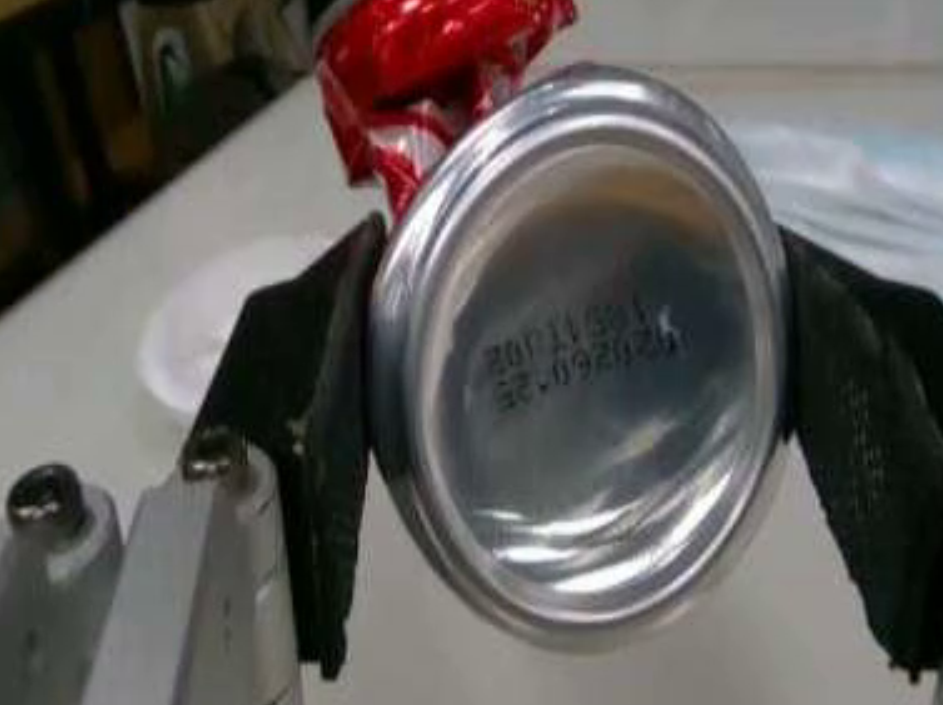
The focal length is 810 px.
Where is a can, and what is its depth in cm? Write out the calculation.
Pixel: (579, 301)
Opposite edges: (371, 343), (786, 369)
Size in pixels = sqrt((786 - 371)^2 + (369 - 343)^2) = 416 px
Real size: about 5.9 cm
Depth = focal length * real size / size in pixels = 810 * 5.9 / 416 = 11.5 cm
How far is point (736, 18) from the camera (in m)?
0.52
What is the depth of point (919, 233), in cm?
31.7
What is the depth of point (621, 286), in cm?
11.5
